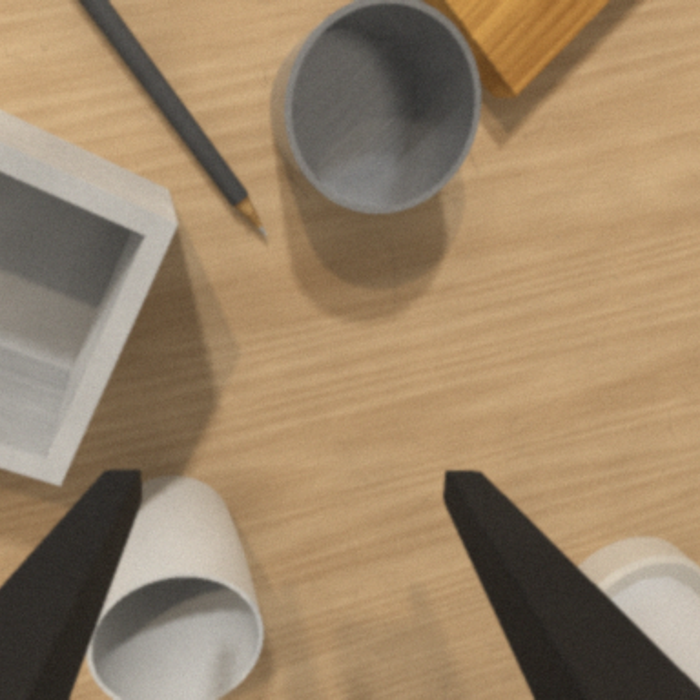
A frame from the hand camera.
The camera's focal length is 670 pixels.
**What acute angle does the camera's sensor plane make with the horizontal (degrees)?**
26

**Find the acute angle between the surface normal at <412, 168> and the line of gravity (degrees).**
86

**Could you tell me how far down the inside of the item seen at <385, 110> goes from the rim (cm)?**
4.5

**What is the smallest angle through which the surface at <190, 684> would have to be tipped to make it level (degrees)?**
89

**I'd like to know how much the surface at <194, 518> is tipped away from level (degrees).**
87

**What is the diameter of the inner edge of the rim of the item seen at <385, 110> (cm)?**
6.5

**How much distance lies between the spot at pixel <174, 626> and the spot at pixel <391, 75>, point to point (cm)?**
25.3

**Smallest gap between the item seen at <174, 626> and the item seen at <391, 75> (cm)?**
13.8

